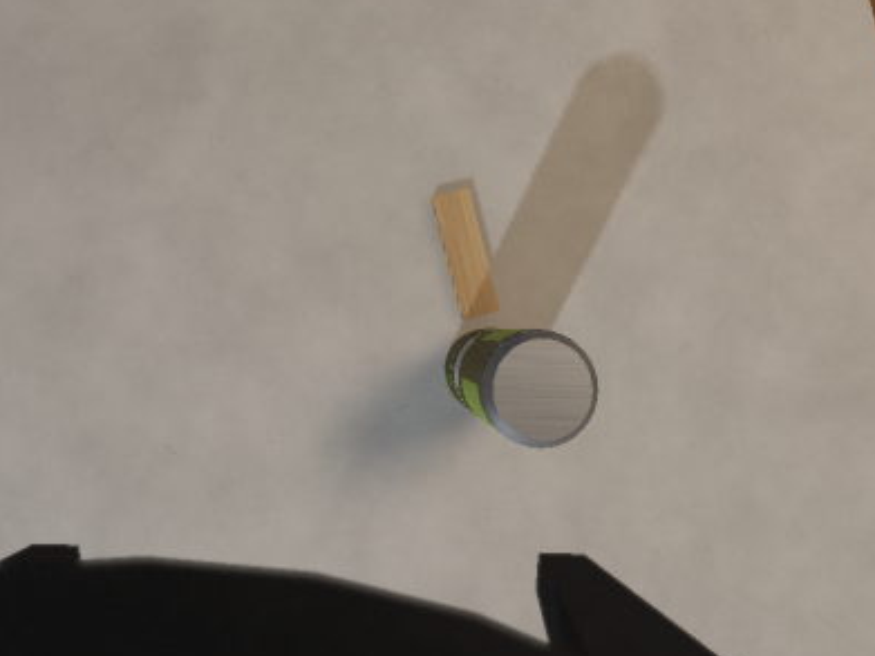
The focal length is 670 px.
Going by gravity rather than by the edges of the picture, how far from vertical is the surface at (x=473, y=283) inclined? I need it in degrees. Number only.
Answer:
90
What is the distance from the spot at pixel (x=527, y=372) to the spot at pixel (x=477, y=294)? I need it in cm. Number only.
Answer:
13
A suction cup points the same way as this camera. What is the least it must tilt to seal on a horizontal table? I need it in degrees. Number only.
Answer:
7
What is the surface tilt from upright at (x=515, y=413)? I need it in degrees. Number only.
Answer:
89
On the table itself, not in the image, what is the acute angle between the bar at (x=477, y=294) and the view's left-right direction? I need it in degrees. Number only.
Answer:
76
